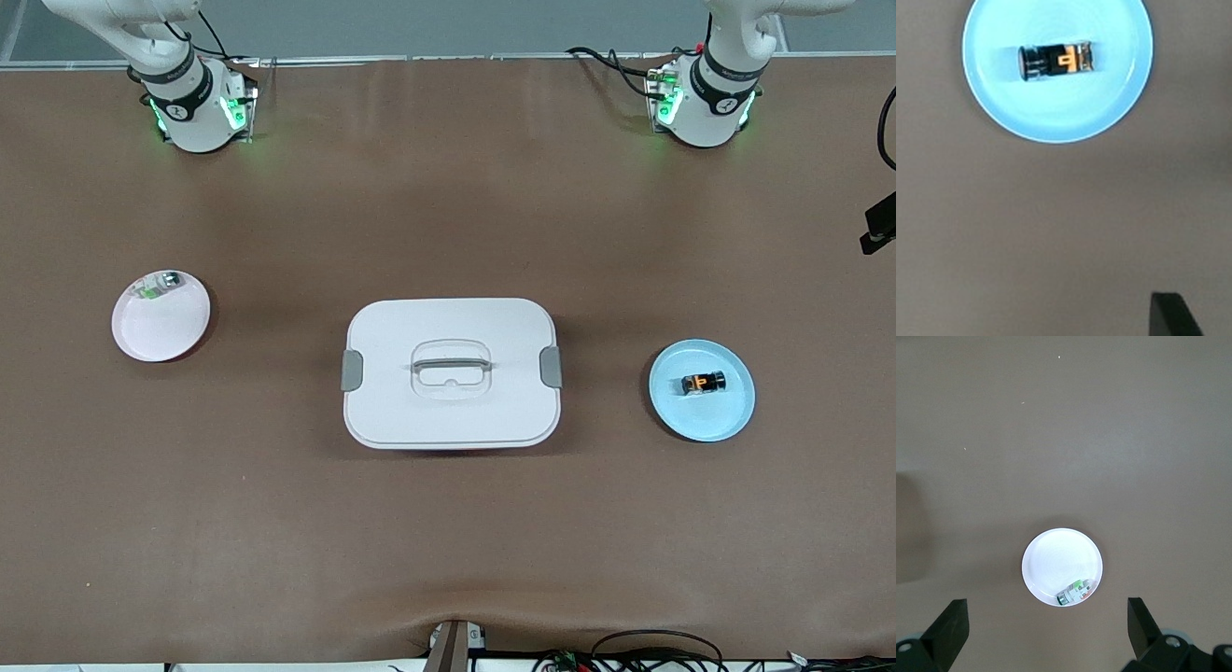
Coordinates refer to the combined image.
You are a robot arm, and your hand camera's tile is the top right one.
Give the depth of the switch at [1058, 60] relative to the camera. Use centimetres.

55.2 centimetres.

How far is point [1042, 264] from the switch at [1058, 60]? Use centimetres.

22.6 centimetres.

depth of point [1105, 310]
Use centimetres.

67.0 centimetres.

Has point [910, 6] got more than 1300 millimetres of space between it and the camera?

No.

